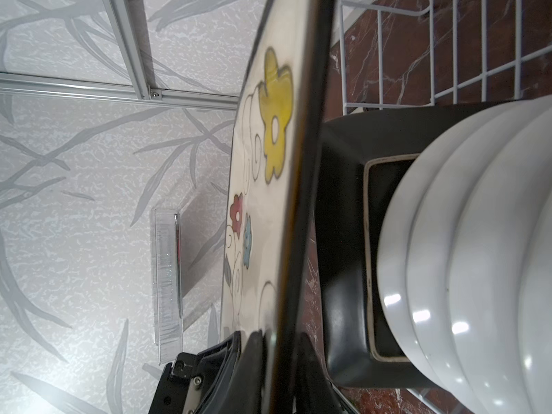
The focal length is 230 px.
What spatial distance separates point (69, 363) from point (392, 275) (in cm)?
80.4

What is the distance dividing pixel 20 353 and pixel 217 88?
79.3 cm

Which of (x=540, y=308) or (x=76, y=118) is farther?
(x=76, y=118)

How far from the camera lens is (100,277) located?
2.006 ft

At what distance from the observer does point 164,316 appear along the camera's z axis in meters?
0.582

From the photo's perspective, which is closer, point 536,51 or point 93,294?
point 536,51

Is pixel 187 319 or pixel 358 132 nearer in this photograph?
pixel 358 132

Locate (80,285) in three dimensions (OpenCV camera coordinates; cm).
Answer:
(-50.3, 18.9, 59.5)

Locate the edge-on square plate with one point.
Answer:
[264, 251]

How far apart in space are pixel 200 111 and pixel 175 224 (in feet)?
1.119

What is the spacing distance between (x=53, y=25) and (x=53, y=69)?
0.160 metres

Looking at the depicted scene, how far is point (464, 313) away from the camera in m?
0.115

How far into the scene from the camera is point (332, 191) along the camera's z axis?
0.570 feet

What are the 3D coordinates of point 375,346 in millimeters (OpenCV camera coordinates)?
(73, 96, 171)

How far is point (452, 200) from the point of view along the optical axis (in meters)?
0.124

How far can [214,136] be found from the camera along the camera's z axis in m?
0.733

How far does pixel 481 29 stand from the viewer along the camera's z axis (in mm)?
249

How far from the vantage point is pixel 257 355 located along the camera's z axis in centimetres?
7.7
